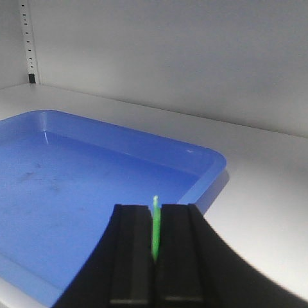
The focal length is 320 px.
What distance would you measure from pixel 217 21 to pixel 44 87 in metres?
0.439

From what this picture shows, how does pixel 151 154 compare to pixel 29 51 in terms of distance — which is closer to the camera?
pixel 151 154

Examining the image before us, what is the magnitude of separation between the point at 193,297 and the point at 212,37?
20.04 inches

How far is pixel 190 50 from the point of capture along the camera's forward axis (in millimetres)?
551

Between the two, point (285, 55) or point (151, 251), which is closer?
point (151, 251)

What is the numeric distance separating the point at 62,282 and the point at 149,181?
156mm

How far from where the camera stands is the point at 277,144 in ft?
1.560

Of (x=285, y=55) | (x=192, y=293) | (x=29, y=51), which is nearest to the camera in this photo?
(x=192, y=293)

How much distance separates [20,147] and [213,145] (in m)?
0.276

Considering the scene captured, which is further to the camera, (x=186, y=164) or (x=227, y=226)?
(x=186, y=164)

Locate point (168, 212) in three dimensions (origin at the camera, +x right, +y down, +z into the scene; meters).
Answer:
(0.005, 0.020, 0.111)

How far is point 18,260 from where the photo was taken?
261 mm

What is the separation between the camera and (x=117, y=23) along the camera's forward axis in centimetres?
60.8

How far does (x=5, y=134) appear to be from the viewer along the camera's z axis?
45.4 centimetres

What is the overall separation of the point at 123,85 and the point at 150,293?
614mm

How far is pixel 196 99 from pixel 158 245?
1.675ft

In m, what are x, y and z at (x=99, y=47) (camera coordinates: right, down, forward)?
(-0.114, -0.221, 0.653)

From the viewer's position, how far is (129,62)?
62.7cm

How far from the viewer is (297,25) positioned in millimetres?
451

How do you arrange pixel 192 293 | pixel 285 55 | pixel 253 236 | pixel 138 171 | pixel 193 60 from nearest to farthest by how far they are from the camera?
pixel 192 293 → pixel 253 236 → pixel 138 171 → pixel 285 55 → pixel 193 60

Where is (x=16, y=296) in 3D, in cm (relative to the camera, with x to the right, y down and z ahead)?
(-10.0, 10.4, 23.7)

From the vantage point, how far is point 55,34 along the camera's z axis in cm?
70.1

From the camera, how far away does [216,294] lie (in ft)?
0.222
